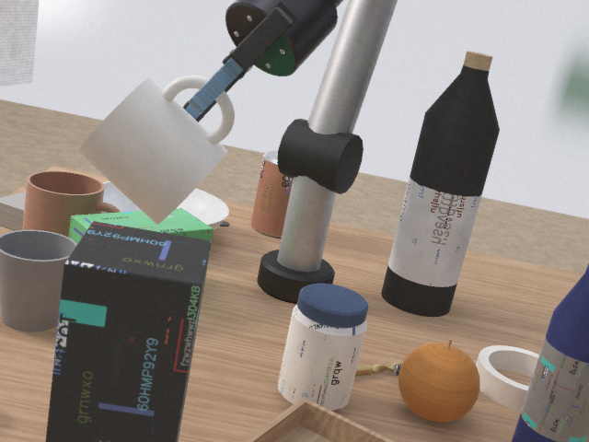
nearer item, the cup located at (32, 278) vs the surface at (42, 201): cup located at (32, 278)
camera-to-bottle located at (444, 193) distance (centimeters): 90
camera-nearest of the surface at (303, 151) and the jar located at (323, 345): jar located at (323, 345)
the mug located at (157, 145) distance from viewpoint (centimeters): 59
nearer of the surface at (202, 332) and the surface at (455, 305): surface at (202, 332)
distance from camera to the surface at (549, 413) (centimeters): 65
